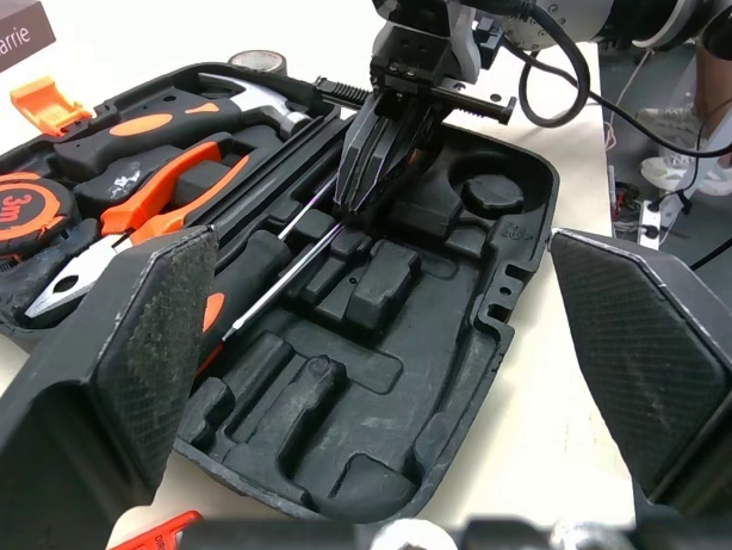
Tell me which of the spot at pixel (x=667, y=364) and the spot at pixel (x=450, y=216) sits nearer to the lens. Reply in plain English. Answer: The spot at pixel (x=667, y=364), it seems.
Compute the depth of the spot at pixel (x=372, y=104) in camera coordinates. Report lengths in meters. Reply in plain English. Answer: 0.254 metres from the camera.
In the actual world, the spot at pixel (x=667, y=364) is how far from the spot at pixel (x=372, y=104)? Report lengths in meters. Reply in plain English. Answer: My estimate is 0.219 metres.
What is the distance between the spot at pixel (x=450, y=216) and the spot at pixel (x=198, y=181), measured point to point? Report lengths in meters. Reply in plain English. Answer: Close to 0.138 metres.
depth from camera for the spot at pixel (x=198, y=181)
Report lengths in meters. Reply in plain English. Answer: 0.252 metres or so.
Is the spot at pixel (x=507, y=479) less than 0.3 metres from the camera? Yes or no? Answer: yes
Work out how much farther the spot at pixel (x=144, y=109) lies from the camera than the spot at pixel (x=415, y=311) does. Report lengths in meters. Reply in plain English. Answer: My estimate is 0.066 metres.
